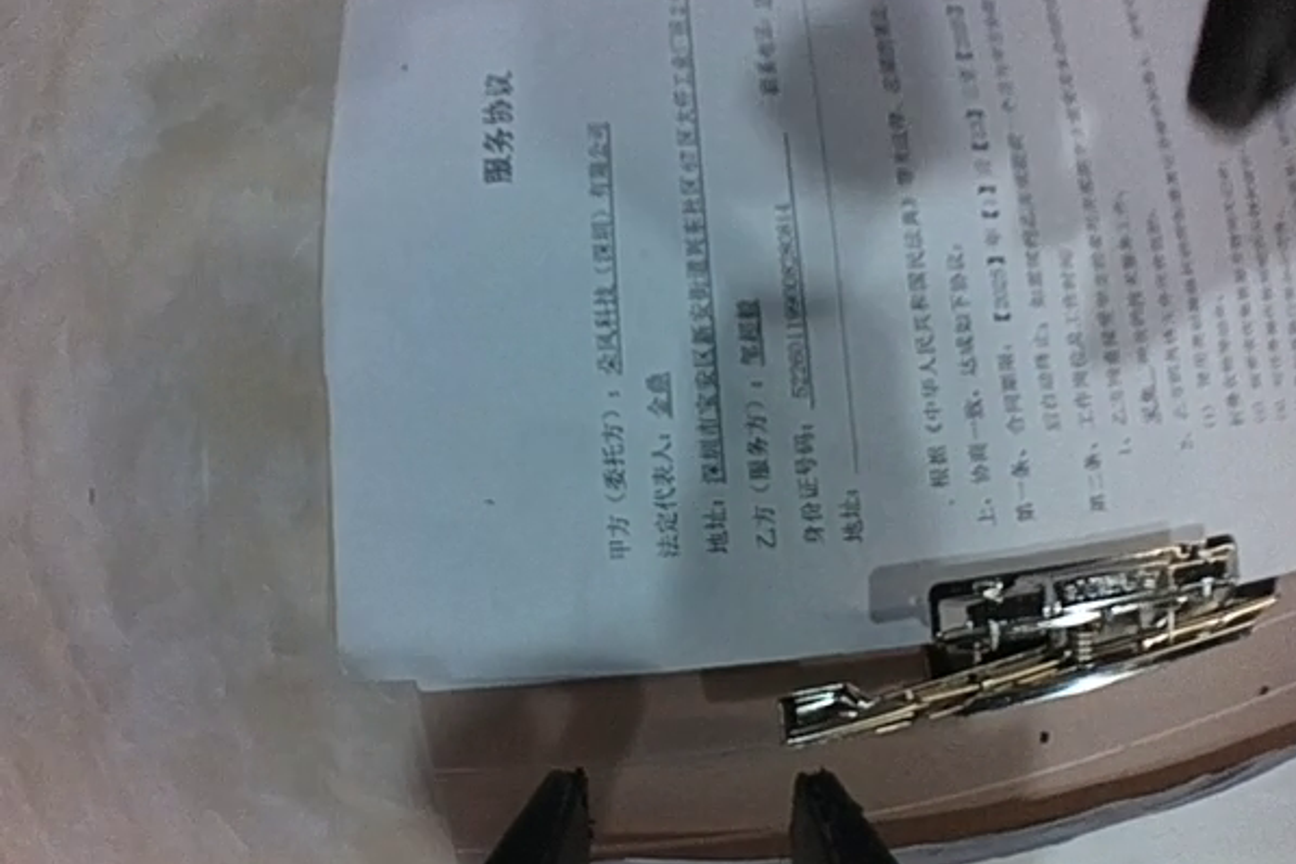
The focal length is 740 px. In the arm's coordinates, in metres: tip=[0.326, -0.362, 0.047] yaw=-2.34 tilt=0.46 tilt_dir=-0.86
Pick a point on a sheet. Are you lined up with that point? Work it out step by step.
Sheet: at (793, 263)
Where the gripper would land: (681, 700)
Offset right in the picture ≈ 0.022 m
Offset up in the picture ≈ 0.085 m
Picture right, in the arm's axes = (cos(yaw), sin(yaw)) = (cos(-2.34), sin(-2.34)) = (-0.696, -0.718)
Picture up, in the arm's axes = (-sin(yaw), cos(yaw)) = (0.718, -0.696)
Move = offset right × picture right + offset up × picture up = 0.022 × (-0.696, -0.718) + 0.085 × (0.718, -0.696) = (0.046, -0.075) m
New position = tip + move = (0.326, -0.362) + (0.046, -0.075) = (0.372, -0.437) m
Length of the move = √(0.046² + (-0.075)²) = 0.088 m
Lined up (within 0.02 m)? 0.088 ≥ 0.02, so no
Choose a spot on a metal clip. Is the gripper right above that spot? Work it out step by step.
Metal clip: at (1025, 637)
Where the gripper would land: (681, 700)
Offset right in the picture ≈ 0.067 m
Offset up in the picture ≈ 0.012 m
Picture right, in the arm's axes = (cos(yaw), sin(yaw)) = (cos(-2.34), sin(-2.34)) = (-0.696, -0.718)
Picture up, in the arm's axes = (-sin(yaw), cos(yaw)) = (0.718, -0.696)
Move = offset right × picture right + offset up × picture up = 0.067 × (-0.696, -0.718) + 0.012 × (0.718, -0.696) = (-0.038, -0.056) m
New position = tip + move = (0.326, -0.362) + (-0.038, -0.056) = (0.288, -0.418) m
Length of the move = √((-0.038)² + (-0.056)²) = 0.068 m
Lined up (within 0.02 m)? 0.068 ≥ 0.02, so no
